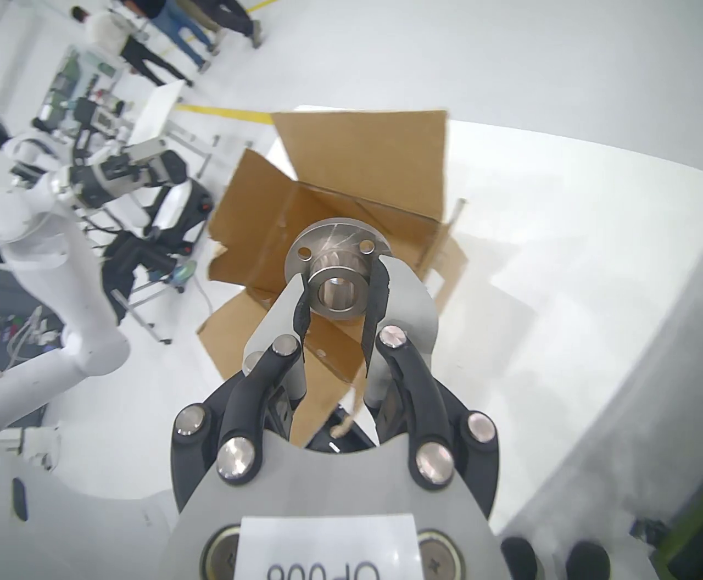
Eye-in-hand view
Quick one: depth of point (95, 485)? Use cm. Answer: About 239.3 centimetres
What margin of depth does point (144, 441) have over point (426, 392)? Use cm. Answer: About 203.3 centimetres
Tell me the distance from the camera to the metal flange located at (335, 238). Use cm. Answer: About 13.3 centimetres
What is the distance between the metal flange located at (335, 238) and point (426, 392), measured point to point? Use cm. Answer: About 8.6 centimetres
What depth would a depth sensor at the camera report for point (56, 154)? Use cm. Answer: About 143.9 centimetres
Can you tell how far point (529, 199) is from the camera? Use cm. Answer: About 39.4 centimetres
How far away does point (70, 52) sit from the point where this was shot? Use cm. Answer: About 426.5 centimetres
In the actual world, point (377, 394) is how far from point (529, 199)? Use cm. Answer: About 45.3 centimetres
